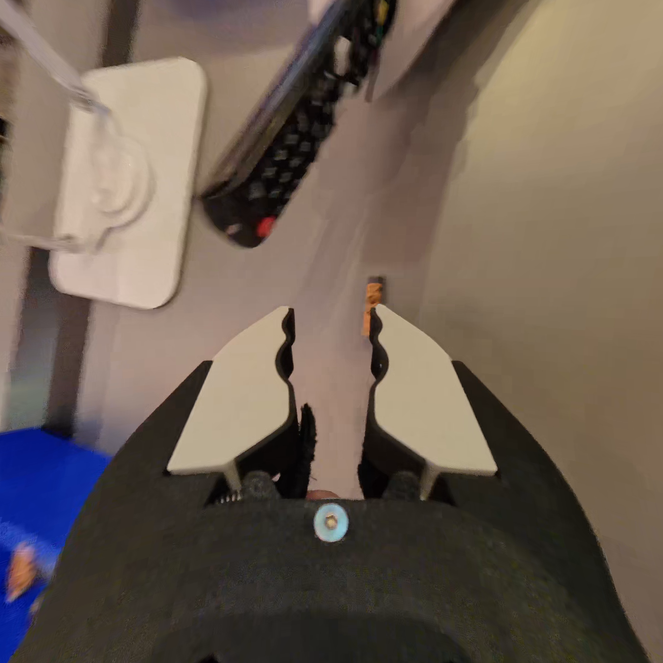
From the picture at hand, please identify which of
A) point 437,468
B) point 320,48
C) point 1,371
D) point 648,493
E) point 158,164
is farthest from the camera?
point 1,371

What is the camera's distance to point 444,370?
0.288ft

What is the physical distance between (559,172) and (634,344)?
0.355ft

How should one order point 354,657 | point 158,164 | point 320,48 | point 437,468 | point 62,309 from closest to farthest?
point 354,657 < point 437,468 < point 320,48 < point 158,164 < point 62,309

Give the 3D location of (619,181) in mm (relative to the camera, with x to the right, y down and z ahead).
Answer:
(164, -85, 158)

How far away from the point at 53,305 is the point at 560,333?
1.544ft

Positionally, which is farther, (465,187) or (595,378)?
(465,187)

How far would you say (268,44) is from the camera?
0.751ft

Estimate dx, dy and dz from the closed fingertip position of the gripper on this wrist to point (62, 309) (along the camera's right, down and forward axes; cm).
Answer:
(-29.7, -1.4, 16.3)

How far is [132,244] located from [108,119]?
4.98 inches

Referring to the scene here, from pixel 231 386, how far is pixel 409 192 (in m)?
0.180

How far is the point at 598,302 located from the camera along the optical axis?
16.1 cm

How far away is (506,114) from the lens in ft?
0.577

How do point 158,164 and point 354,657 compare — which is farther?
point 158,164

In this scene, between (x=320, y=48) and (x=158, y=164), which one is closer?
(x=320, y=48)

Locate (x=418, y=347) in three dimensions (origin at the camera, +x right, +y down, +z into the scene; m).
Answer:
(0.030, 0.006, 0.097)

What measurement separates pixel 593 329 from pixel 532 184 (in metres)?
0.094

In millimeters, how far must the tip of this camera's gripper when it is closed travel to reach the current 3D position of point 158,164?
246

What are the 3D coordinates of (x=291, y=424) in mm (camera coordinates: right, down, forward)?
(-10, 24, 72)

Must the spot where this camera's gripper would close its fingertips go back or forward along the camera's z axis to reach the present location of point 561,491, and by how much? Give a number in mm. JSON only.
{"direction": "back", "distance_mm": 86}

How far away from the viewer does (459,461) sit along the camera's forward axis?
63 mm

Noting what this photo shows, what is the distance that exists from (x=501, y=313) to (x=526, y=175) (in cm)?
8.6

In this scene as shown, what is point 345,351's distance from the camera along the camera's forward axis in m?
0.208

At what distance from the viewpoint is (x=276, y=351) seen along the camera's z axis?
95mm

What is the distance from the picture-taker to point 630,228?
0.157 m

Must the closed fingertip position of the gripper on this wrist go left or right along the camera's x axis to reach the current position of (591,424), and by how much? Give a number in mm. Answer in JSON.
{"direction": "right", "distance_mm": 150}

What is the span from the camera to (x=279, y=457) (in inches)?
2.83
